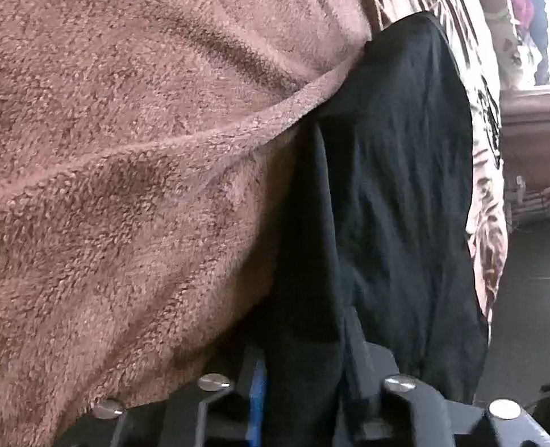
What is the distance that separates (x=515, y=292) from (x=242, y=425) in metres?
1.92

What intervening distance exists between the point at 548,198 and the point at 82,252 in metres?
2.13

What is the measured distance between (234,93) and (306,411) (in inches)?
3.98

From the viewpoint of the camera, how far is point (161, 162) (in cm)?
8.0

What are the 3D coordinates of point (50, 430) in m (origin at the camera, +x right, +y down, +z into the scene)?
(-0.053, 0.047, 0.057)

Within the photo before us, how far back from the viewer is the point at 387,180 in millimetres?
160

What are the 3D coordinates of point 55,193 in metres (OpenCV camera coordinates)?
(-0.045, -0.006, 0.060)

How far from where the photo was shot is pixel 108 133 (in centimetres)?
7.4

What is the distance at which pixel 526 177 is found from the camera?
61.91 inches

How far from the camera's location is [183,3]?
0.286ft

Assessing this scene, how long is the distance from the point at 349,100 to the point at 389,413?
0.427ft

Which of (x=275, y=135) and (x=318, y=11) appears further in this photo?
(x=318, y=11)

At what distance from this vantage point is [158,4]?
8.1cm

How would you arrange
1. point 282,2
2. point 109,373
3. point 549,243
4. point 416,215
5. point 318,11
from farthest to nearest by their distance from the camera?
point 549,243
point 416,215
point 318,11
point 282,2
point 109,373

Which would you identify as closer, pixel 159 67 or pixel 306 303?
pixel 159 67

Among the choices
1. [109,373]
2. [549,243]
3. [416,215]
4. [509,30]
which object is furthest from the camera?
[549,243]

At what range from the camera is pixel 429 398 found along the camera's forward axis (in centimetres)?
6.8

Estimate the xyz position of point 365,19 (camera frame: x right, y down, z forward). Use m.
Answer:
(0.058, -0.137, 0.199)

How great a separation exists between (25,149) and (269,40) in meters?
0.10

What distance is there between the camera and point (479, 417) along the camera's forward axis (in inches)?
2.52

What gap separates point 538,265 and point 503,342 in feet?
1.59

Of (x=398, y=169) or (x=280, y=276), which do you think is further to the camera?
(x=398, y=169)

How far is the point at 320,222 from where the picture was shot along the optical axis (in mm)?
120
